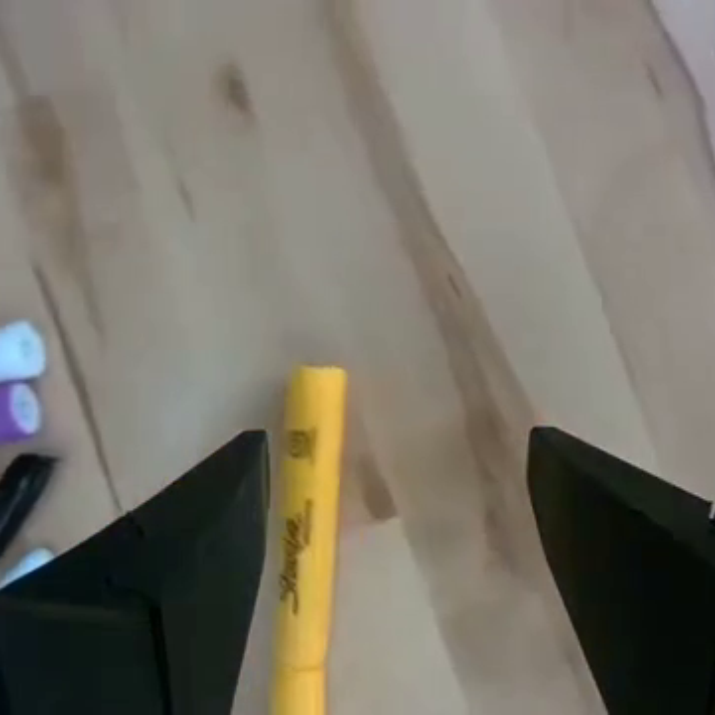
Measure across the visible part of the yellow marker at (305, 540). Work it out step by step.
Physical size ≈ 1.6 cm
Edges: (283, 539), (334, 543)
Size in the image = √((334 − 283)² + (543 − 539)²) = 51 px
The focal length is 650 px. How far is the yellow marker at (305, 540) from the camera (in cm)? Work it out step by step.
Distance from the camera = focal length × physical size ÷ size in the image = 650 × 1.6 ÷ 51 = 20.4 cm
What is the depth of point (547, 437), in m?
0.103
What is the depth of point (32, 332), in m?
0.209
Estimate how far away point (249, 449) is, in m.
0.096
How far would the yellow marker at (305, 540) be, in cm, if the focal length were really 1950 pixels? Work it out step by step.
Distance from the camera = focal length × physical size ÷ size in the image = 1950 × 1.6 ÷ 51 = 61.2 cm
